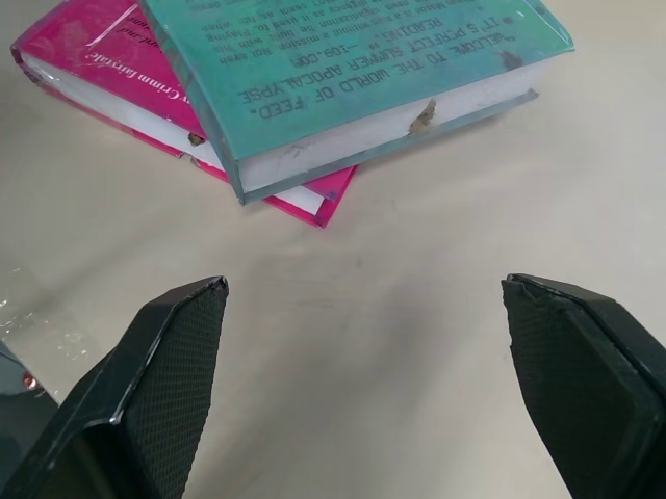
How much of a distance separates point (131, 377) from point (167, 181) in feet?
0.421

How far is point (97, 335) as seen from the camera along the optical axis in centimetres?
14.5

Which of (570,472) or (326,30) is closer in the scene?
(570,472)

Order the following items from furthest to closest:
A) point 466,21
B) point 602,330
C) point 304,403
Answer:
point 466,21 > point 304,403 > point 602,330

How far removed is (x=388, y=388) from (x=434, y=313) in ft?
0.118

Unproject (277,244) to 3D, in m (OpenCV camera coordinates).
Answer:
(-0.021, -0.002, 0.170)

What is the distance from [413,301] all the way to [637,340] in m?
0.105

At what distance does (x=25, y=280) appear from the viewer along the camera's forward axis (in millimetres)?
149

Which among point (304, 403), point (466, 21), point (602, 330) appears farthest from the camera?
point (466, 21)

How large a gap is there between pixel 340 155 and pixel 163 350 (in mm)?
122

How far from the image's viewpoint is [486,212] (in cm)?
19.1

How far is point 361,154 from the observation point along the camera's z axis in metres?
0.177

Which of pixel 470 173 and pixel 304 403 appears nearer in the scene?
pixel 304 403

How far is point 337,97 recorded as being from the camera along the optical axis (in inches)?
5.93

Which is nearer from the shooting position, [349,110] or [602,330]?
[602,330]

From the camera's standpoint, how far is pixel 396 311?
0.542 ft

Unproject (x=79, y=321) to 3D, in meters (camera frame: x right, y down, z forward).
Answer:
(-0.089, 0.026, 0.146)

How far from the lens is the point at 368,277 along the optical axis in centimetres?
17.1

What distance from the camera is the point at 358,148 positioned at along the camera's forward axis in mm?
172

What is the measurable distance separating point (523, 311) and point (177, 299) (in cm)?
7.3

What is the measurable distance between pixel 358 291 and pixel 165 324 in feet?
0.346

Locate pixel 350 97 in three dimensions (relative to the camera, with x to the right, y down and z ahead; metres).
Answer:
(0.008, -0.057, 0.152)

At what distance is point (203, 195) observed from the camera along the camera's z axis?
0.173 metres
